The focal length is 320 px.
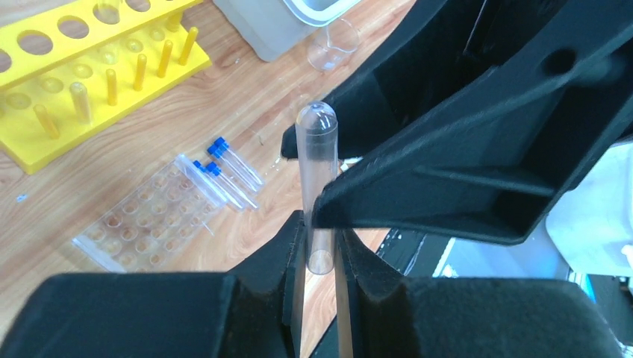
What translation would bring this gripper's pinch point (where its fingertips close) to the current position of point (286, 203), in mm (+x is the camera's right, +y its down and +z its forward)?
(-49, 11, 298)

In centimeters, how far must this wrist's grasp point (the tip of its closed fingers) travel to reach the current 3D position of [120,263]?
28.3

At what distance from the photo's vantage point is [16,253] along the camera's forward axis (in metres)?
0.293

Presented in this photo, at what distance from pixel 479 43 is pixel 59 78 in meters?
0.389

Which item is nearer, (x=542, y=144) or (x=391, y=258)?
(x=542, y=144)

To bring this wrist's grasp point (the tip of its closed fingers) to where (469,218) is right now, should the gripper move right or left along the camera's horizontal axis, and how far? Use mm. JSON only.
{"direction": "right", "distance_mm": 56}

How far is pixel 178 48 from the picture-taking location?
398mm

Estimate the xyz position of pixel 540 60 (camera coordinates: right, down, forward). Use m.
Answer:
(0.059, -0.033, 0.086)

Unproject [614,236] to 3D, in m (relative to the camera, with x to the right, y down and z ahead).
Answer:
(0.639, 0.119, 0.696)

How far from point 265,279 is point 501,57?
0.398ft

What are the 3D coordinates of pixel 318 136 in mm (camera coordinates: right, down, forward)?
(-1, -13, 90)

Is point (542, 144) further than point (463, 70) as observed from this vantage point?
No

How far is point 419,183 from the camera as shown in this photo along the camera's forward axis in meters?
0.105

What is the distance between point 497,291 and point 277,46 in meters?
0.447

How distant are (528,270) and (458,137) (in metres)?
0.789

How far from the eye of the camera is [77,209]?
1.059 ft

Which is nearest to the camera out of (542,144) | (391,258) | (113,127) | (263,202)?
(542,144)

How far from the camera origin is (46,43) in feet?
0.879

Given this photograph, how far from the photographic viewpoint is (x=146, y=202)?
355 millimetres

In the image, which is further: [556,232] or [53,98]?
[556,232]

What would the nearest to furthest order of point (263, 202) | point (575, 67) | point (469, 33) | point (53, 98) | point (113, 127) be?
point (575, 67) < point (469, 33) < point (53, 98) < point (113, 127) < point (263, 202)

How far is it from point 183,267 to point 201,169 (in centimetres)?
11.4

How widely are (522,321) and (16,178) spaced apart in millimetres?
414

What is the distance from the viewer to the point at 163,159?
1.232 ft

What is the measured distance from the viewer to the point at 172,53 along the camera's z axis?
39.3 centimetres

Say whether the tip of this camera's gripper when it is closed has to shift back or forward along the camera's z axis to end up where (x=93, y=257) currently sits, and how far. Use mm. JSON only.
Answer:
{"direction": "forward", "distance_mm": 163}

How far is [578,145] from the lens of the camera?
0.322 feet
